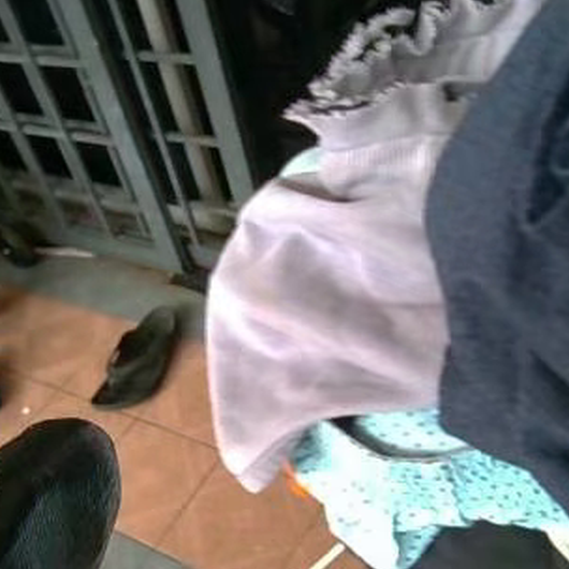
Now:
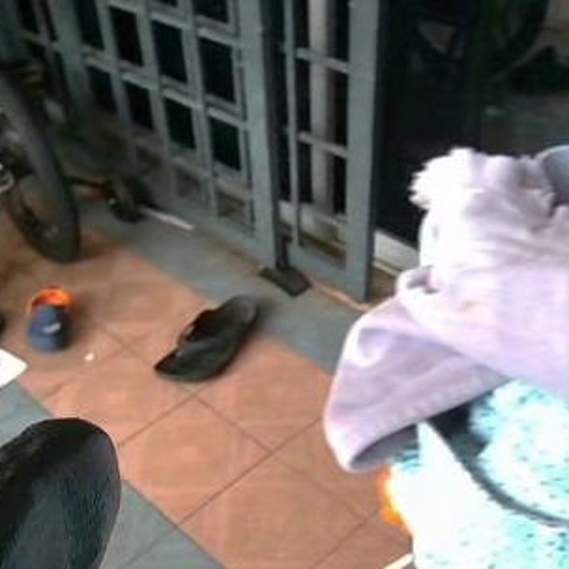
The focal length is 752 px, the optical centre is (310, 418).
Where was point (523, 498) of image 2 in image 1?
[405, 443]
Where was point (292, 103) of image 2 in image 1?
[150, 107]
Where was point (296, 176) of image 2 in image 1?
[176, 177]
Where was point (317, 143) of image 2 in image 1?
[188, 139]
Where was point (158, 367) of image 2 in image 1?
[95, 401]
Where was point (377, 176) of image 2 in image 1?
[252, 157]
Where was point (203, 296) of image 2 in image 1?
[121, 319]
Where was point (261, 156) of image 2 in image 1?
[135, 167]
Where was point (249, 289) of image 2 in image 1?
[164, 299]
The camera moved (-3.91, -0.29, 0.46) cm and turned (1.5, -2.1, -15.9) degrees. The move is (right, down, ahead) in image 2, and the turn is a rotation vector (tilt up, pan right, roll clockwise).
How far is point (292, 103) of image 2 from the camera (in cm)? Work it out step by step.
Same point in image 1: (150, 107)
Lens distortion: small
Corrected for the turn = (150, 107) rotated by (-1.5, 2.1, 15.9) degrees = (267, 104)
Shift in x = 267 - 292 = -25 px
Pixels from centre = 267 - 310 = -43 px
Depth = (focal length × move right - pixels from centre × move ahead) / shift = (752 × (-3.91) - (-43) × 0.46) / (-25) = (-2940.32 - (-19.78)) / (-25) = -2920.54 / (-25) = 116.8 cm
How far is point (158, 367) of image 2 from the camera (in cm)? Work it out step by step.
Same point in image 1: (95, 401)
Lens distortion: small
Corrected for the turn = (95, 401) rotated by (-1.5, 2.1, 15.9) degrees = (134, 367)
Shift in x = 134 - 158 = -24 px
Pixels from centre = 134 - 310 = -176 px
Depth = (focal length × move right - pixels from centre × move ahead) / shift = (752 × (-3.91) - (-176) × 0.46) / (-24) = (-2940.32 - (-80.96)) / (-24) = -2859.36 / (-24) = 119.1 cm
